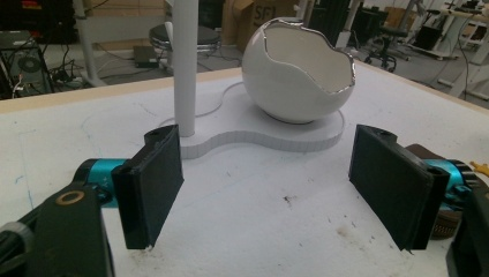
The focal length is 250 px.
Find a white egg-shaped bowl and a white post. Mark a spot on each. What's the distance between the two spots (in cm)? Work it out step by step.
White egg-shaped bowl: pixel (298, 72), depth ~ 24.4 cm
White post: pixel (186, 85), depth ~ 22.7 cm
Offset in the image plane ~ 10.6 cm
Depth offset = 24.4 - 22.7 = 1.7 cm
Straight-line distance = sqrt(offset in the image plane**2 + depth offset**2) = sqrt(10.6**2 + 1.7**2) = 10.7 cm
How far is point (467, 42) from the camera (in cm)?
319.7
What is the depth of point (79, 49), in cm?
201.1
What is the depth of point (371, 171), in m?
0.09
